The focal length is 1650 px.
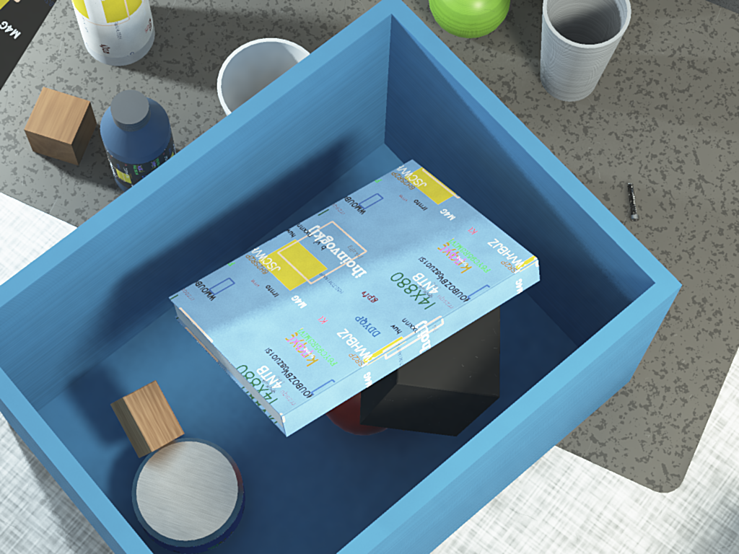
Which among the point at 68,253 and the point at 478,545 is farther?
the point at 478,545

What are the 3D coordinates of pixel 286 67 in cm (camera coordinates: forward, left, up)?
(136.1, 6.9, 17.3)

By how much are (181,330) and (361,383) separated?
11.06 inches

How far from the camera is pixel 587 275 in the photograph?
3.993 ft

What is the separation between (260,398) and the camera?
109.6cm

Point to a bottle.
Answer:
(136, 137)

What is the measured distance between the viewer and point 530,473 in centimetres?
130.2

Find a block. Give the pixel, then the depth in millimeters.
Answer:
[147,418], 1244 millimeters

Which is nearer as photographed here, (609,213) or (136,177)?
(609,213)

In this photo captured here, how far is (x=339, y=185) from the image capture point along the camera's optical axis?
1.38 m

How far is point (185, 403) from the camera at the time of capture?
1.31 meters

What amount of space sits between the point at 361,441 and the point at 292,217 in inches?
7.89

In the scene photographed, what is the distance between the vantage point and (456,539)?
1.28 m

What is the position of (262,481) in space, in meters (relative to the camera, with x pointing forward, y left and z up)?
(1.292, 0.084, -0.160)

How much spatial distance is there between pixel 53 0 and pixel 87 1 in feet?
3.14

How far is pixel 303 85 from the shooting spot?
118.3cm

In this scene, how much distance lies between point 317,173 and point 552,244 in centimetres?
21.7

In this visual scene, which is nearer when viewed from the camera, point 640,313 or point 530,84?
point 640,313

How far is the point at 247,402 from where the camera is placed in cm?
131.4
